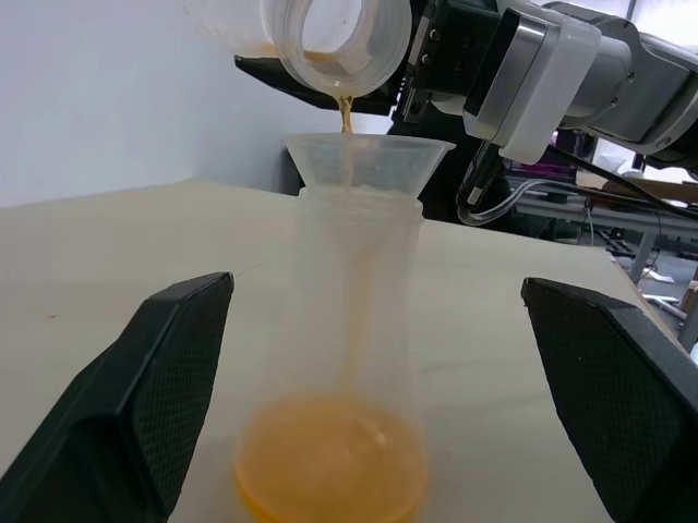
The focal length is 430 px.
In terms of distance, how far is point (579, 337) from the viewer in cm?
7.8

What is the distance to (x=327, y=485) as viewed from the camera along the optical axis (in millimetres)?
194

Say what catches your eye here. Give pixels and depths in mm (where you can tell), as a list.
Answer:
- small translucent whitish plastic funnel (368, 159)
- small clear bottle (347, 361)
- bright yellow-orange liquid (329, 464): 205 mm

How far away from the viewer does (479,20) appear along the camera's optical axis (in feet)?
0.52

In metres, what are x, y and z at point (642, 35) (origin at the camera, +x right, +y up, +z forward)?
(0.137, 0.106, 0.198)

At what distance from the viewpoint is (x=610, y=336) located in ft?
0.23

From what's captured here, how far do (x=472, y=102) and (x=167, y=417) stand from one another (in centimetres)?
15.2

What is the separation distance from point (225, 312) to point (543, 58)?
0.424 feet

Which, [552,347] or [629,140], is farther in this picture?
[629,140]

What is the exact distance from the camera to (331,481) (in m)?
0.20

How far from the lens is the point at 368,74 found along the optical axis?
16.5cm

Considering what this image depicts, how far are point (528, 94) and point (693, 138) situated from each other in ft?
0.51

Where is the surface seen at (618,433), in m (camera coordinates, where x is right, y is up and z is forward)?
(0.042, -0.027, 0.066)

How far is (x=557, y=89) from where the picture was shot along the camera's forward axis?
144 mm

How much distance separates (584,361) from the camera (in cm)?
7.7

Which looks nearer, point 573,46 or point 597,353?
point 597,353

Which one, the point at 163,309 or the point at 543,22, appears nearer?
the point at 163,309

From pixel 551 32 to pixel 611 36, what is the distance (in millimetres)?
73
